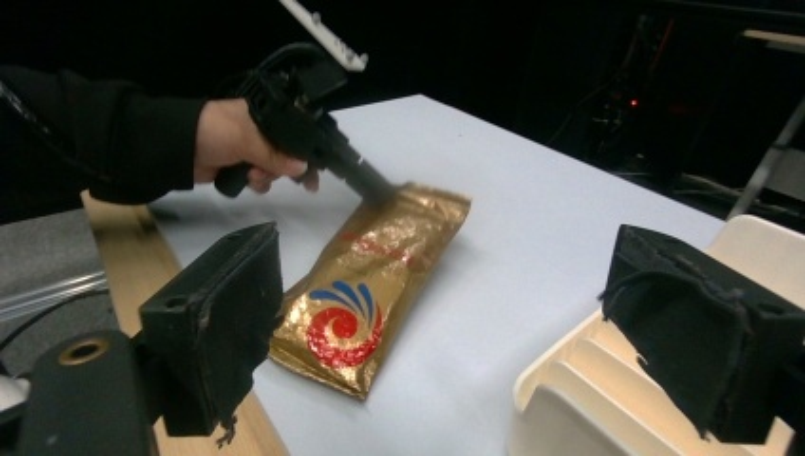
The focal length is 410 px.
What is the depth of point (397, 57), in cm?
136.7
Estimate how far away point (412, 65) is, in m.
1.413
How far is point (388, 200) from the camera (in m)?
0.354
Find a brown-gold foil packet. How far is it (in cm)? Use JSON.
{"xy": [348, 304], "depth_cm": 28.2}
